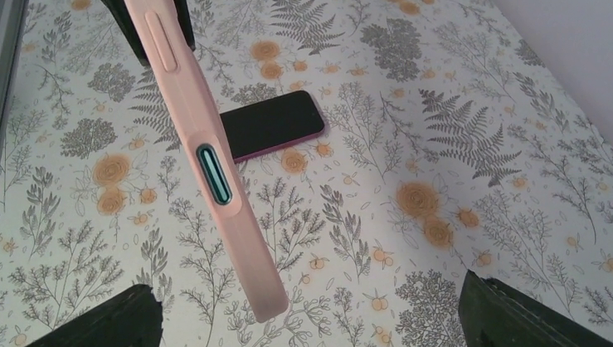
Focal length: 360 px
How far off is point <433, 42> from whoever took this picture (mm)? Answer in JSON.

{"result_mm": 512}

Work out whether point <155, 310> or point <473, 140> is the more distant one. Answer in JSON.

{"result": "point <473, 140>"}

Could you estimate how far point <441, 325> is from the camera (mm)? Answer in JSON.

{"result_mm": 322}

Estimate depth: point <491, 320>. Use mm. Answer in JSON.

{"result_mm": 85}

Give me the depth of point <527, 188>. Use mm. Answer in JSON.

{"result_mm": 393}

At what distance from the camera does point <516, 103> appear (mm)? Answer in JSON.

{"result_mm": 456}

